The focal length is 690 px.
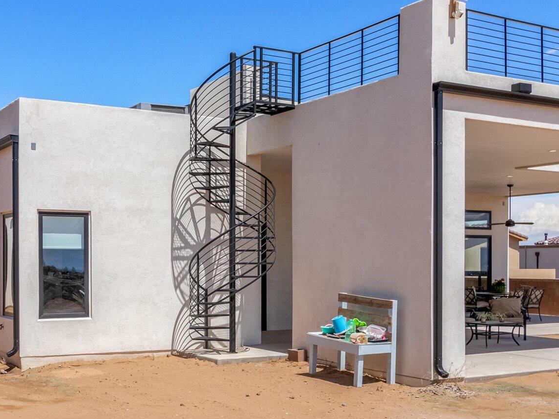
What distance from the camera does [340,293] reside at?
958cm

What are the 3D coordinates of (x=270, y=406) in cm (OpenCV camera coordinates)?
(-11, 211, 746)

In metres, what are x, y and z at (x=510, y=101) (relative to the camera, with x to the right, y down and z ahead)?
(2.91, -1.38, 9.28)

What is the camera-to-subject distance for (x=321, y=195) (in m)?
10.1

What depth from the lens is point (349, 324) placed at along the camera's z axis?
8935mm

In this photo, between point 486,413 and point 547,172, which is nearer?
point 486,413

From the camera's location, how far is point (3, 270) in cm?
992

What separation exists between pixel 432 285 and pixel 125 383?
12.8 ft

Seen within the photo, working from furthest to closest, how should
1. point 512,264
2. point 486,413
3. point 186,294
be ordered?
point 512,264, point 186,294, point 486,413

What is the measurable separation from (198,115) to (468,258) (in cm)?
1017

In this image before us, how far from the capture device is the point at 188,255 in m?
11.0

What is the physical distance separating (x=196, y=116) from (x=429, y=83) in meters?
4.00

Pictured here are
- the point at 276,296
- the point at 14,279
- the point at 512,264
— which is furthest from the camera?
the point at 512,264

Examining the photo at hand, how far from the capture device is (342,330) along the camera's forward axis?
8.85m

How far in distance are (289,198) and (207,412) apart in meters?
6.88

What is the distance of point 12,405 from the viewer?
7.21 meters

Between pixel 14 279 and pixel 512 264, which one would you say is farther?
pixel 512 264

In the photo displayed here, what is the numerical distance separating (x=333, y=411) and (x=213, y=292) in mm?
3752

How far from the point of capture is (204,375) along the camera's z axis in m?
9.19

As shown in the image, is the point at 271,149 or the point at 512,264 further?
the point at 512,264

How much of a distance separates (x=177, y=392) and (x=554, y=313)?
14.0 meters

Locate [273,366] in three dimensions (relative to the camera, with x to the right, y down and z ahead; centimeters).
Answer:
(-10, 223, 990)

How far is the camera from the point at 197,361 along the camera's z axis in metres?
10.2
